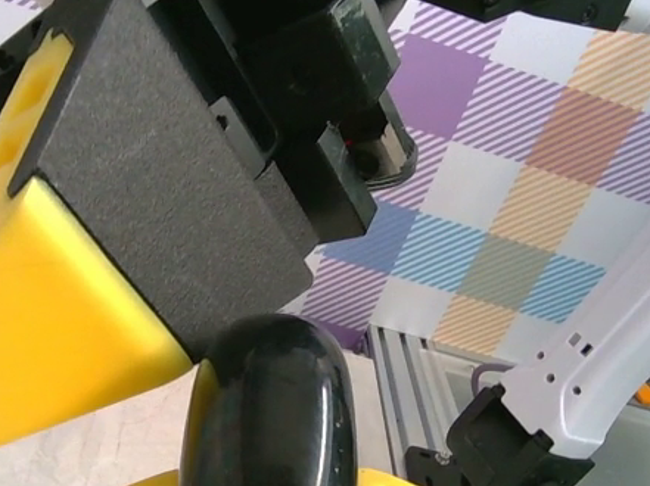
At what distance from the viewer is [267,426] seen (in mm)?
59

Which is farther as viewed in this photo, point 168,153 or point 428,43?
point 428,43

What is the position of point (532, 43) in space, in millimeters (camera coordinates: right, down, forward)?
(207, -200, 620)

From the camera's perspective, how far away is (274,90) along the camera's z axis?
0.365 ft

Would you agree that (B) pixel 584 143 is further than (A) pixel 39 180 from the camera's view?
Yes

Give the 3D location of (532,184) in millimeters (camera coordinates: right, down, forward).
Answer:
(233, -65, 688)

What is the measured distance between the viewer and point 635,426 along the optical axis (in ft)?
2.51

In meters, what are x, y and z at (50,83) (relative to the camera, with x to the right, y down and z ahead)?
(-0.038, -0.022, 0.079)

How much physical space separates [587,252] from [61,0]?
2.397 ft

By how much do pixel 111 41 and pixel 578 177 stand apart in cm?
68.6

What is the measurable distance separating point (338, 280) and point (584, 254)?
29.7cm

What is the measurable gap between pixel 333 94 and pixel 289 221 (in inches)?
0.98

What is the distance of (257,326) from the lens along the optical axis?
7.1 centimetres

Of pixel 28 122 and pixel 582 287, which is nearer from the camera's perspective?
pixel 28 122

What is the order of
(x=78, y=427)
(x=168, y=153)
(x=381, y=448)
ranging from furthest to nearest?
(x=381, y=448) > (x=78, y=427) > (x=168, y=153)

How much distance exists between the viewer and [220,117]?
0.10 metres

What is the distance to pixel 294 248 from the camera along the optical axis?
4.16 inches

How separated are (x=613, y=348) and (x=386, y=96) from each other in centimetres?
31.4

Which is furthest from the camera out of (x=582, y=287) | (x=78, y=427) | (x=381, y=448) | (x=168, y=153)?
(x=582, y=287)

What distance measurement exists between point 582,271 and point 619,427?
0.20 meters

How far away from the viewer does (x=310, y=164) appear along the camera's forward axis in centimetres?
11.3

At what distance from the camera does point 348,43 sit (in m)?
0.10

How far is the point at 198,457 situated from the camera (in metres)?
0.06
